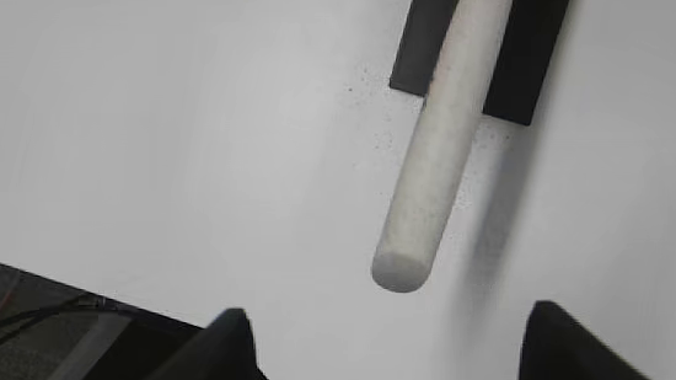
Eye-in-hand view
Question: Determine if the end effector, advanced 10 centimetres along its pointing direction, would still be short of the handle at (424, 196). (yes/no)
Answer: no

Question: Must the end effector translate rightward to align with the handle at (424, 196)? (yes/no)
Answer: yes

